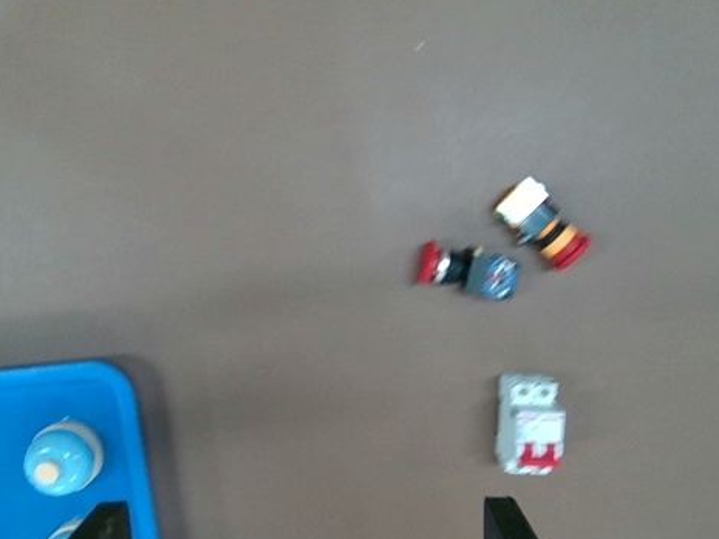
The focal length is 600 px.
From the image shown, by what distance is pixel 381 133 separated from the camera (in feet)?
1.689

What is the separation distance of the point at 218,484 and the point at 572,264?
0.376 meters

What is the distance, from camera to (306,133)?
51.6cm

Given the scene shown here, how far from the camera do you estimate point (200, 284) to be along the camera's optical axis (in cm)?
52.7

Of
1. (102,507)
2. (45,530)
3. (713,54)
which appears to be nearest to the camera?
(102,507)

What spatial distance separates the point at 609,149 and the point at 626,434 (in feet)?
0.831

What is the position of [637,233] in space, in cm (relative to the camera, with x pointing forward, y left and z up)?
(52.0, -23.9, 3.0)

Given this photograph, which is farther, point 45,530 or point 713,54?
point 45,530

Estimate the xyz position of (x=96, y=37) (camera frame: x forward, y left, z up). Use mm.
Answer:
(511, 225, 198)

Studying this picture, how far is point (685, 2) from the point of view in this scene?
1.651 ft

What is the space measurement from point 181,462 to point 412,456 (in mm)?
212

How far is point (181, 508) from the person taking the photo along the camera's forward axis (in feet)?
1.793

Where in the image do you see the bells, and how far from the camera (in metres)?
[62,456], 0.503 metres

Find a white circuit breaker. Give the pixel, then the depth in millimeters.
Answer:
(531, 423), 469 millimeters

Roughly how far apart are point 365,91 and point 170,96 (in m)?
0.167

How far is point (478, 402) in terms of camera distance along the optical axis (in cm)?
53.3

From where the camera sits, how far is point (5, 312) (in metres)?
0.531

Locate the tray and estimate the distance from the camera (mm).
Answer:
(2, 379), 500 mm

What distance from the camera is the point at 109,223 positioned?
1.720ft

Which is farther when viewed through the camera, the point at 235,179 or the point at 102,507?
the point at 235,179
